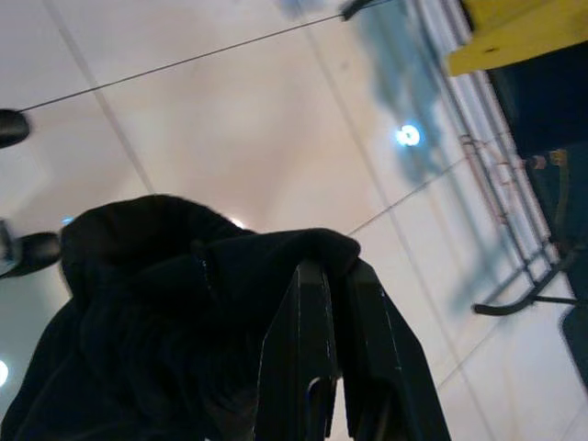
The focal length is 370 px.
(1) Tell me the distance from the viewpoint to pixel (281, 17). Report lengths in centimeters. A rough figure will do. Return JSON.
Solution: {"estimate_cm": 91}
(2) please estimate depth for pixel (308, 322)
Report lengths in centimeters. A rough figure will do. Return JSON.
Solution: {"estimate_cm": 7}
(3) Quick one: how much further out is pixel (299, 22) than pixel (367, 396)? Report lengths in centimeters. A rough figure will do. Return JSON.
Solution: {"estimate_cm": 86}
(4) Need the closer of pixel (89, 107) and pixel (309, 272) to the camera. Return JSON.
Solution: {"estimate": "pixel (309, 272)"}
(5) So how far is pixel (299, 22) from pixel (89, 107)? Report lengths in centimeters. A rough figure will do. Return JSON.
Solution: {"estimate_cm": 54}
(6) Where along the depth axis is pixel (35, 152), counting from the camera? Report lengths in centimeters. A rough figure will do. Return JSON.
Solution: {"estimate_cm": 66}
(7) How far off is pixel (281, 17) from pixel (35, 152)? Report lengths in centimeters. A rough figure will do. Return JSON.
Solution: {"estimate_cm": 63}
(8) Roughly how far is pixel (309, 272) from pixel (367, 396) in the actual scene? Report lengths in centimeters. A rough figure will do. Return JSON.
Solution: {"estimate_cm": 3}
